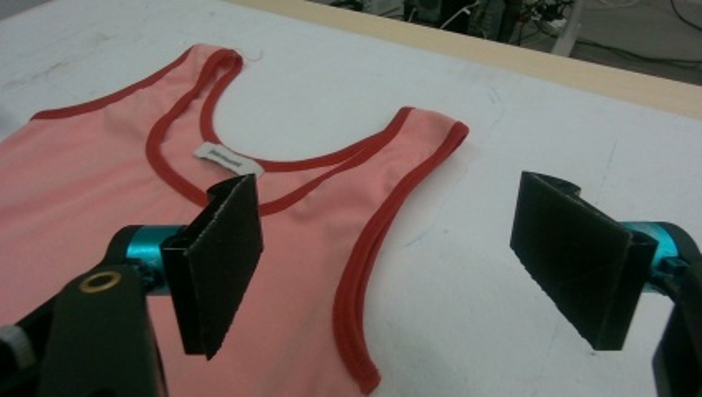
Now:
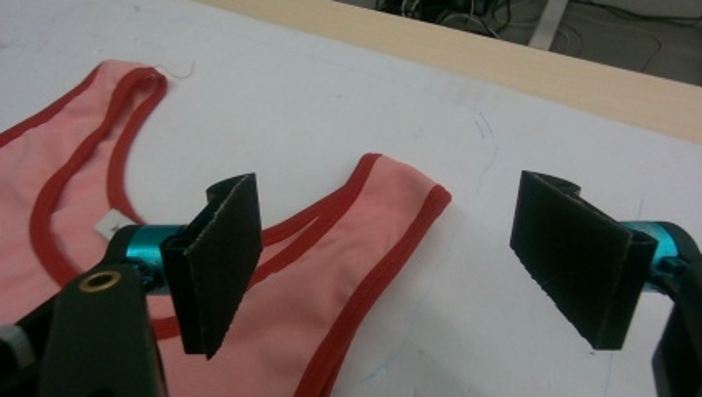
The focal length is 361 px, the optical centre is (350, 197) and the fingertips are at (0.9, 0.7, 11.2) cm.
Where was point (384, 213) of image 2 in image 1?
[416, 142]
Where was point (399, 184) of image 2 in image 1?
[428, 124]
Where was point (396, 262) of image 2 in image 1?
[426, 169]
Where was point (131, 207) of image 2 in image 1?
[220, 141]
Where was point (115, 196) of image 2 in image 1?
[207, 134]
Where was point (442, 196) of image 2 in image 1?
[462, 128]
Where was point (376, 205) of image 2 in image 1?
[410, 138]
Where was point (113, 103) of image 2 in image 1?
[203, 73]
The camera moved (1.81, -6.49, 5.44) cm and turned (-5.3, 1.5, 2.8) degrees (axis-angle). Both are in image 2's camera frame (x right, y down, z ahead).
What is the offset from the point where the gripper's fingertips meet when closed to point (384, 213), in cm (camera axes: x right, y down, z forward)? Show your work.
Match in image 1: (416, 142)
Lens distortion: small
Corrected for the turn = (416, 142) rotated by (5.3, -1.5, -2.8) degrees = (404, 105)
Parallax in y = 105 − 213 = -108 px
Pixels from centre = 105 − 197 = -92 px
Depth = (focal length × move down − pixels from centre × move ahead) / parallax = (361 × (-6.49) − (-92) × 5.44) / (-108) = (-2342.89 − (-500.48)) / (-108) = -1842.41 / (-108) = 17.1 cm
Right of the camera = (x − centre x) × depth / focal length = (384 − 350) × 17.1 / 361 = 1.6 cm
Down from the camera = (y − centre y) × depth / focal length = (213 − 197) × 17.1 / 361 = 0.8 cm
From the fingertips = (right, down, depth) − fingertips = (1.6, 0.8, 17.1) − (0.9, 0.7, 11.2) = (0.7, 0.1, 5.9) cm
Between the fingers? no
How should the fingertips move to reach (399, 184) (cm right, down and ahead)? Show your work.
Match in image 1: (428, 124)
Lens distortion: small
Corrected for the turn = (428, 124) rotated by (5.3, -1.5, -2.8) degrees = (415, 85)
Parallax in y = 85 − 184 = -99 px
Pixels from centre = 85 − 197 = -112 px
Depth = (focal length × move down − pixels from centre × move ahead) / parallax = (361 × (-6.49) − (-112) × 5.44) / (-99) = (-2342.89 − (-609.28)) / (-99) = -1733.61 / (-99) = 17.5 cm
Right of the camera = (x − centre x) × depth / focal length = (399 − 350) × 17.5 / 361 = 2.4 cm
Down from the camera = (y − centre y) × depth / focal length = (184 − 197) × 17.5 / 361 = -0.6 cm
From the fingertips = (right, down, depth) − fingertips = (2.4, -0.6, 17.5) − (0.9, 0.7, 11.2) = (1.5, -1.3, 6.3) cm
Between the fingers? no
